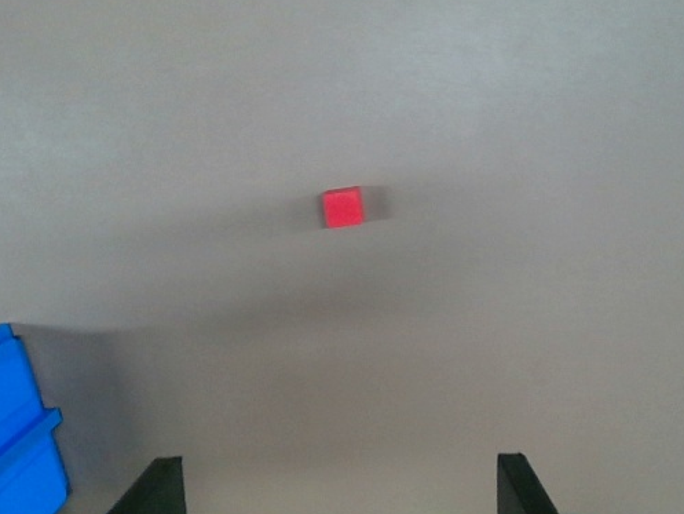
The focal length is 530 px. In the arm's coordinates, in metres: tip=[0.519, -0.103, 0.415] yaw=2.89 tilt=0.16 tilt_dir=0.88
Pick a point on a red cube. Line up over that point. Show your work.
Red cube: pixel (343, 203)
Going straight down, the gripper lands at: (388, 225)
Error right in the image ≈ -0.044 m
Error up in the image ≈ 0.028 m
Image right, in the arm's axes = (cos(yaw), sin(yaw)) = (cos(2.89), sin(2.89)) = (-0.969, 0.249)
Image up, in the arm's axes = (-sin(yaw), cos(yaw)) = (-0.249, -0.969)
Move = error right × image right + error up × image up = -0.044 × (-0.969, 0.249) + 0.028 × (-0.249, -0.969) = (0.036, -0.038) m
Goal = tip + move = (0.519, -0.103) + (0.036, -0.038) = (0.555, -0.141) m
Distance to move = √(0.036² + (-0.038)²) = 0.052 m
Lined up to begin with (within 0.02 m)? 0.052 ≥ 0.02, so no
